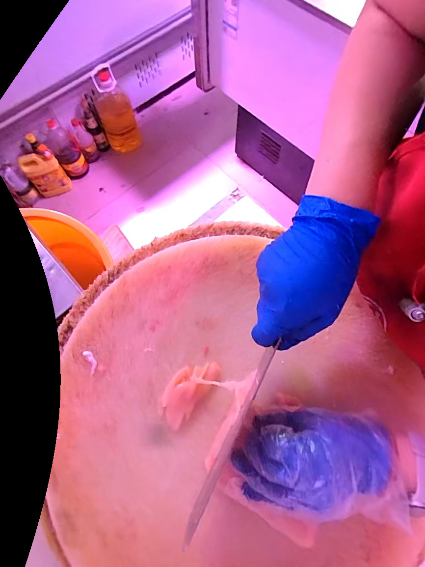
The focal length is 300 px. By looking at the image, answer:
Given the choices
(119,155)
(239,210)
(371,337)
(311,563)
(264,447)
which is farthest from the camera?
(119,155)

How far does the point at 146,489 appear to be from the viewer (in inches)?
12.48

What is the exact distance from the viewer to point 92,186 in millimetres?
1440

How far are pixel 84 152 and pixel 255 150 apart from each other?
0.785 m

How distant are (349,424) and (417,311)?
134 mm

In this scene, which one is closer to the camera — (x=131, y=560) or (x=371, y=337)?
(x=131, y=560)

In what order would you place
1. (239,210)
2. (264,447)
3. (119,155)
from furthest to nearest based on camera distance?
(119,155), (239,210), (264,447)

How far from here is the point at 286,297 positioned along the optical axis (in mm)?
249

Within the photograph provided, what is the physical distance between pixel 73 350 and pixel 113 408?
80 mm

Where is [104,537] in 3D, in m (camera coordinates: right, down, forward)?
(-0.108, 0.252, 0.300)

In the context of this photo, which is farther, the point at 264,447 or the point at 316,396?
the point at 316,396

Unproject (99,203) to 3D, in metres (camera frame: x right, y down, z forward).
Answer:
(-0.550, -0.392, 1.475)

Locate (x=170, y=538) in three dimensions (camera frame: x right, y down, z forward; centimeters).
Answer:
(-4.2, 25.4, 30.2)

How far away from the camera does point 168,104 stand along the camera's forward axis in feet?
5.156

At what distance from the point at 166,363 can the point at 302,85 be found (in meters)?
1.029

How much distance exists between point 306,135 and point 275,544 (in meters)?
1.116

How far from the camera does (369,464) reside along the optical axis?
0.251m

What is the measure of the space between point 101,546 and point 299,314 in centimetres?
29.9

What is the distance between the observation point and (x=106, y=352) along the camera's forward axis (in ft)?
1.132

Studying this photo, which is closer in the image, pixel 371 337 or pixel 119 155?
pixel 371 337

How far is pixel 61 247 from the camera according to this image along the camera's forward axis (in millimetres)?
1029

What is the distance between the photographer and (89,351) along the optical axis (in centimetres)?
34.4

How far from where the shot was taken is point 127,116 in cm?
135.6
